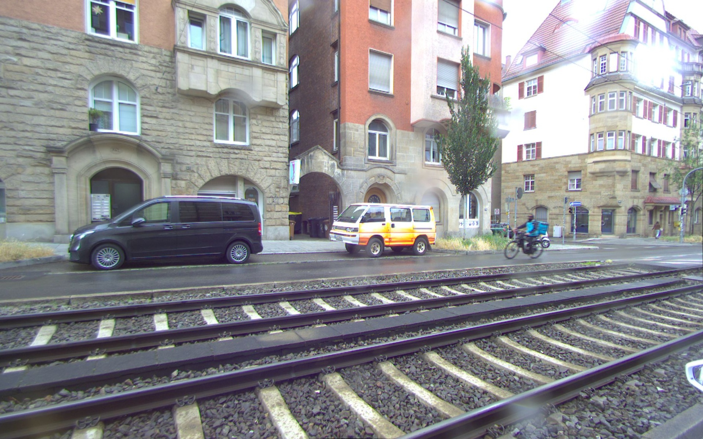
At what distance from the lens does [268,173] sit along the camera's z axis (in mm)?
15870

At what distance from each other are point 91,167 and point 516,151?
3849 centimetres

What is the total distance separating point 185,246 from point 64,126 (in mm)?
6780

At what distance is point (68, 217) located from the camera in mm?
12356

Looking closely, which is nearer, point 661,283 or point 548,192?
point 661,283

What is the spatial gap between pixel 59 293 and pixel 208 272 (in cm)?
752

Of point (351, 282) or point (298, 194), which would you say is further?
point (298, 194)

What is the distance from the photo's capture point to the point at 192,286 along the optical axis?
991cm

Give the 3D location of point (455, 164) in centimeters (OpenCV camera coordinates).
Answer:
(493, -270, 1750)

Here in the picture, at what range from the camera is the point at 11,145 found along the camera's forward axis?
11.5m

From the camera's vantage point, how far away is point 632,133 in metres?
33.9

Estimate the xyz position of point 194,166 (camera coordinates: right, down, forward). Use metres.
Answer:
(-6.35, -2.14, 14.32)

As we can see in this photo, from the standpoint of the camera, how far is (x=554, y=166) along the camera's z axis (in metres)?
35.9

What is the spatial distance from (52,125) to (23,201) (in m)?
2.58

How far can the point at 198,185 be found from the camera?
14849 mm

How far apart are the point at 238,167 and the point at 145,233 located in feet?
20.6

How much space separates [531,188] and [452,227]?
827 inches

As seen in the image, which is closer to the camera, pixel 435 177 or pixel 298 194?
pixel 435 177

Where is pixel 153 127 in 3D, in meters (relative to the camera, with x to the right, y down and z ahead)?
(-7.52, -3.40, 13.53)

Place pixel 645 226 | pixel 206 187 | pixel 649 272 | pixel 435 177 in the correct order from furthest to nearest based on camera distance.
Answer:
pixel 645 226 → pixel 435 177 → pixel 206 187 → pixel 649 272

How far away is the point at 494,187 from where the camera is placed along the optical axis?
4561 cm

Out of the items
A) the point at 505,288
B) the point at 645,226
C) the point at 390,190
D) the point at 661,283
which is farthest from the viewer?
the point at 645,226

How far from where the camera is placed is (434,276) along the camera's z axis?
9067mm
